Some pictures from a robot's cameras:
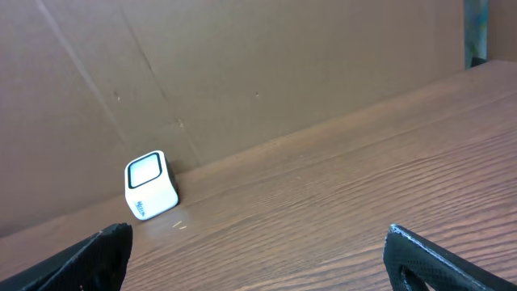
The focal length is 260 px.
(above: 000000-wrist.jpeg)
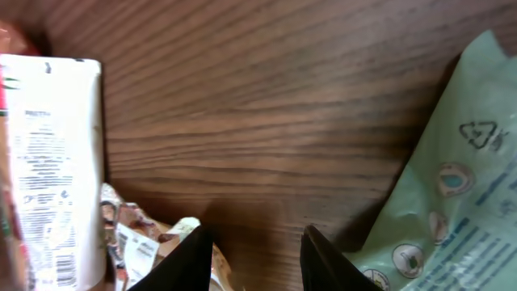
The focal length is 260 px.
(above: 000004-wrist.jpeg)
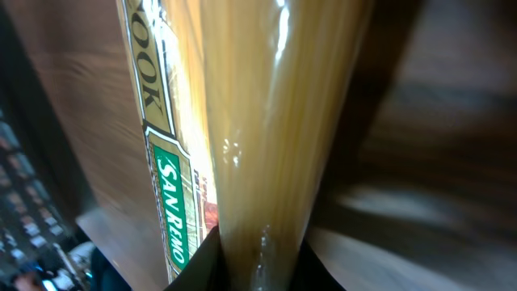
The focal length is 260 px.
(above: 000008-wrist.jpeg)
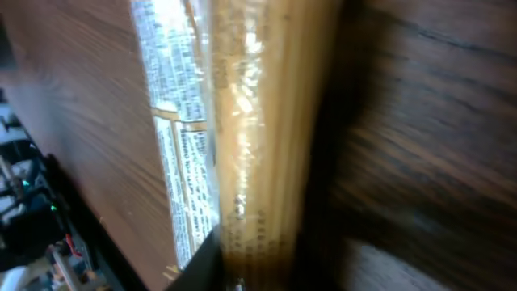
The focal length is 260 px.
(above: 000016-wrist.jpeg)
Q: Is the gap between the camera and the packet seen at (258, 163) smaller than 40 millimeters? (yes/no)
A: no
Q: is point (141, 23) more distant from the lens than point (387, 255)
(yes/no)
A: yes
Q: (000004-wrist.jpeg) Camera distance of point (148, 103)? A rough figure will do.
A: about 179 millimeters
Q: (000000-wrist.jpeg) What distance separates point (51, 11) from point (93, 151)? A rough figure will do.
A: about 311 millimeters
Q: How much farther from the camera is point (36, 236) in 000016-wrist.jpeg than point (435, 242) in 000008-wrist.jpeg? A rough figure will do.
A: 307 millimeters
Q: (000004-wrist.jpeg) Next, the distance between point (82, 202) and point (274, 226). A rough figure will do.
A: about 153 millimeters
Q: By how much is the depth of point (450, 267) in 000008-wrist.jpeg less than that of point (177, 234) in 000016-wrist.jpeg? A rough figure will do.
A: 123 millimeters
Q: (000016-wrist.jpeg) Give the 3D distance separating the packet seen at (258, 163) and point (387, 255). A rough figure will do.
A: about 58 millimeters
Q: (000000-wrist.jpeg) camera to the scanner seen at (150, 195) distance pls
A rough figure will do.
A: about 510 millimeters
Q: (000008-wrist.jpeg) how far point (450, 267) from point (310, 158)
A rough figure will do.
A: about 51 millimeters
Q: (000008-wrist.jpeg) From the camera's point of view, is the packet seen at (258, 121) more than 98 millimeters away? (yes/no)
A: no
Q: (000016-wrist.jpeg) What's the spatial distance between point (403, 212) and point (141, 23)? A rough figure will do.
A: about 151 millimeters
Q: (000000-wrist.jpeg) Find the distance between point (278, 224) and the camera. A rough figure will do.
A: about 377 millimeters
